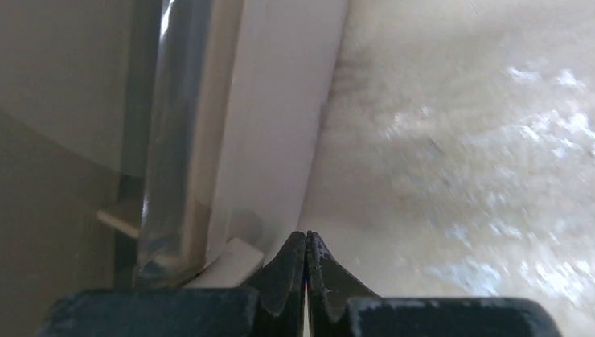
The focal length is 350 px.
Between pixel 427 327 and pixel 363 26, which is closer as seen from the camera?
pixel 427 327

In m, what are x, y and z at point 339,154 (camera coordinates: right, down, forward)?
(0.022, -0.007, 0.178)

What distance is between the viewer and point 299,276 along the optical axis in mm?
94

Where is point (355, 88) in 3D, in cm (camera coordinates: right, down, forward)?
(2.8, -3.8, 17.0)

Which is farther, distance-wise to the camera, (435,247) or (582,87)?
(435,247)

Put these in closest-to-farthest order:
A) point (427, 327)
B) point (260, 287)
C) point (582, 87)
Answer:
point (427, 327), point (260, 287), point (582, 87)

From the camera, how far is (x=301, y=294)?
0.079 metres

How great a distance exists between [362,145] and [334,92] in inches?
1.16

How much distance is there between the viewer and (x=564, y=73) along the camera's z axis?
0.443 ft

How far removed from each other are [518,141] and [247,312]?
15.2 cm

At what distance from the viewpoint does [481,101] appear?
14.9 cm

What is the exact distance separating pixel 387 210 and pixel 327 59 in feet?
0.259

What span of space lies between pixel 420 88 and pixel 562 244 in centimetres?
9.1

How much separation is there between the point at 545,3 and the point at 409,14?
0.052 meters

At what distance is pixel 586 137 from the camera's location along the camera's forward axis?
0.135 m

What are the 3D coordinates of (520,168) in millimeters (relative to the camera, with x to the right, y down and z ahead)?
(96, 0, 146)

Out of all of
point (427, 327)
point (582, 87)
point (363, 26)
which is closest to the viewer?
point (427, 327)

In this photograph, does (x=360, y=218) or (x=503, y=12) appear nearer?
(x=503, y=12)

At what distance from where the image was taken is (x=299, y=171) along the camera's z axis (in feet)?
0.576

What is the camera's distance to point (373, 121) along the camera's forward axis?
16.9 centimetres

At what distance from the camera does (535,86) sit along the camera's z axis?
5.50 inches

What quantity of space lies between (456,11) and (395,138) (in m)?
0.059

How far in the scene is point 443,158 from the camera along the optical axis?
0.158m
